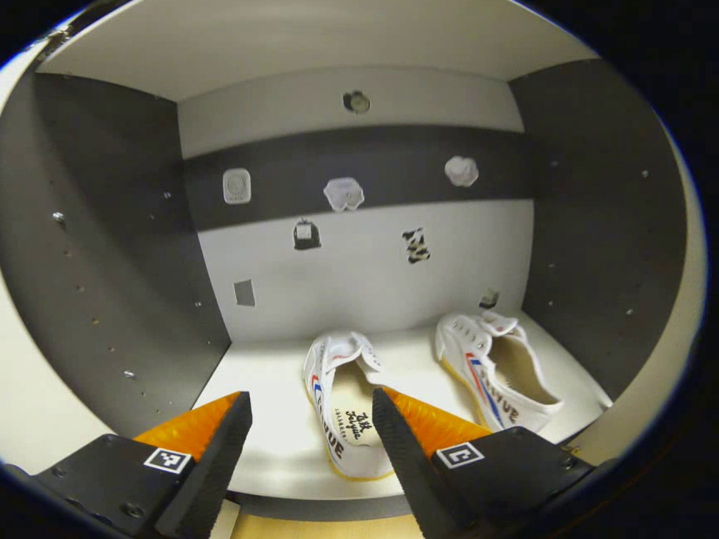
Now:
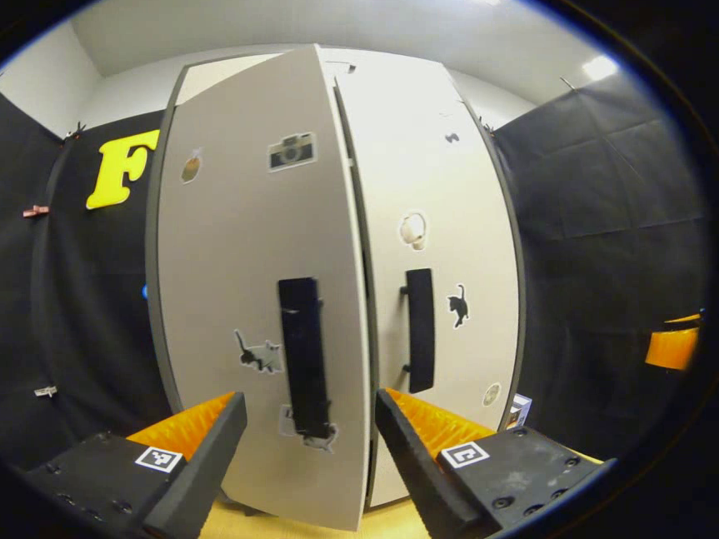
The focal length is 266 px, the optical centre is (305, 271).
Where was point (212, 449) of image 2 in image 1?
on the gripper
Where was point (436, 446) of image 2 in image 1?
on the gripper
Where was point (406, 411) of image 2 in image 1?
on the gripper
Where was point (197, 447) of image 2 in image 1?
on the gripper
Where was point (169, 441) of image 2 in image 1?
on the gripper
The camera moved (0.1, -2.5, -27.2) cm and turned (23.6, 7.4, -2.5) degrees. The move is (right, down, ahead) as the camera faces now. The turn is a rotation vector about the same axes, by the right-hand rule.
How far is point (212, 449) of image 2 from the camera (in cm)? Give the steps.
In image 1: it moves with the camera, so can't triangulate
Depth by eye ≈ 8.5 cm
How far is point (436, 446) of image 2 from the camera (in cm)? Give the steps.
In image 1: it moves with the camera, so can't triangulate
Depth by eye ≈ 7.7 cm
